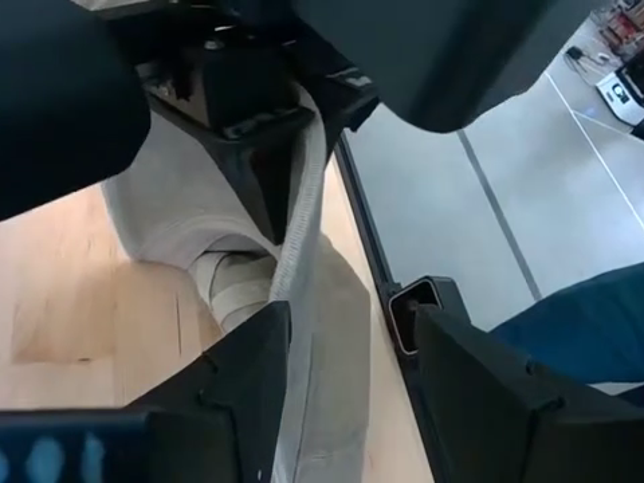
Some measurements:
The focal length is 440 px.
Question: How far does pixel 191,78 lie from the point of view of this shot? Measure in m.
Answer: 0.120 m or so.

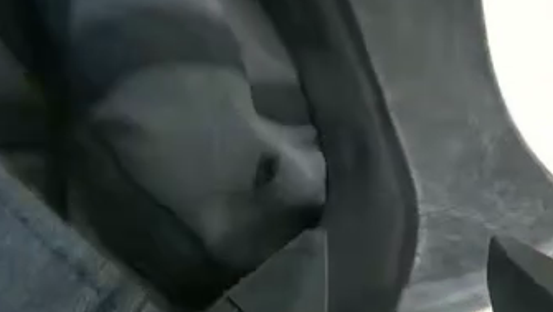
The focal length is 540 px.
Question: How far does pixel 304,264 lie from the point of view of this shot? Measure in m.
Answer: 0.088 m or so.

